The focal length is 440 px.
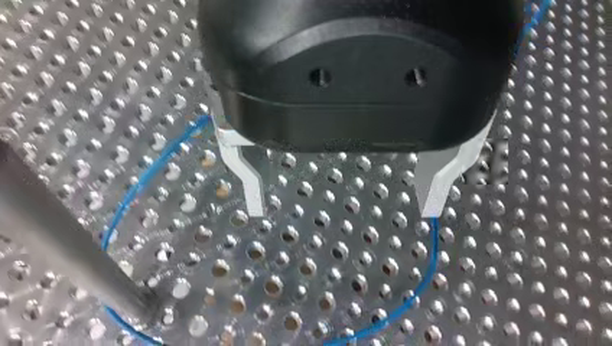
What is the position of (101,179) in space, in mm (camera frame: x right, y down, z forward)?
(-108, -4, 227)

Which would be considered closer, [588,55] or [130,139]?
[130,139]

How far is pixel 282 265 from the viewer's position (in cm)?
22.6

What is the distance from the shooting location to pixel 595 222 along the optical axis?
0.27 metres

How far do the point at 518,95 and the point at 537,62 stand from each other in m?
0.04

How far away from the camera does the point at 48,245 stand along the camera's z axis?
93 mm

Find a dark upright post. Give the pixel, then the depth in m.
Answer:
(80, 244), 0.105 m

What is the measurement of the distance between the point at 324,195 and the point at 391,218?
0.133 ft

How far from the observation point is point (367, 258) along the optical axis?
237 mm

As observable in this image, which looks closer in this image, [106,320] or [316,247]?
[106,320]

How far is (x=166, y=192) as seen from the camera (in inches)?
9.08

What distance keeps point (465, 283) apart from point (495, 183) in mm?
69

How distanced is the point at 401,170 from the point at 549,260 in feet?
0.33

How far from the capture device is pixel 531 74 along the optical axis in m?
0.32

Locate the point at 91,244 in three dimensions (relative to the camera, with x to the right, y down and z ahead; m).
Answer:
(-0.056, 0.015, 0.112)

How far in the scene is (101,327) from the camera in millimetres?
199

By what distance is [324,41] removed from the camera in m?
0.07

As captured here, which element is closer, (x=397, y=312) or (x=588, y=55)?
(x=397, y=312)
